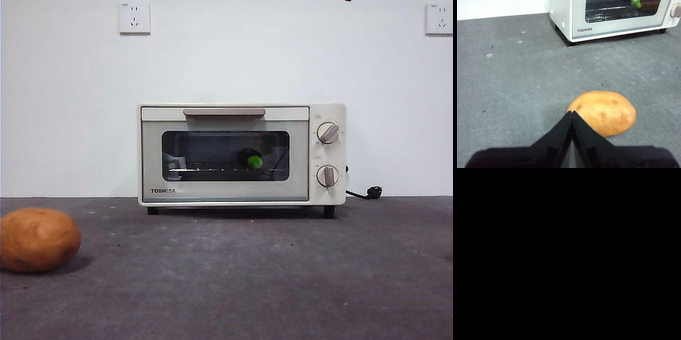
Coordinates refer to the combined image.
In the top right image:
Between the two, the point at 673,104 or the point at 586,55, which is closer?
the point at 673,104

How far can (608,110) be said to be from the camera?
19.5 cm

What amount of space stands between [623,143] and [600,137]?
158mm

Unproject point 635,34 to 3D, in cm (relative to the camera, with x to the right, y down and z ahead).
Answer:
(20.7, -16.2, 51.5)

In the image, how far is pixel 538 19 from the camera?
0.635 metres

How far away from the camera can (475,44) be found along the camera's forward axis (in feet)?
1.489

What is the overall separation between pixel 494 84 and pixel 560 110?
0.489ft

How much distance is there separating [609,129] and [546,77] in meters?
0.189

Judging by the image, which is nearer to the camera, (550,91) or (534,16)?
(550,91)

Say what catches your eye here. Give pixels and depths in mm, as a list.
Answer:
- potato [604,112]: 194 mm

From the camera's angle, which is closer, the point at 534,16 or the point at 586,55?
the point at 586,55

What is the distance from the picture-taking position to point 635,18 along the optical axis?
0.443 metres

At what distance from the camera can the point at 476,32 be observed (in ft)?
1.725

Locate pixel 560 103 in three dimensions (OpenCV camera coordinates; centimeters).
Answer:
(-1.9, 3.3, 28.1)

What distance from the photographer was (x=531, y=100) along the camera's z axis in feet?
0.938

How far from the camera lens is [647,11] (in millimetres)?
442

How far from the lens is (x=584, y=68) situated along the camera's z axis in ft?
1.195

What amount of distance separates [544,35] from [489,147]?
0.376 meters
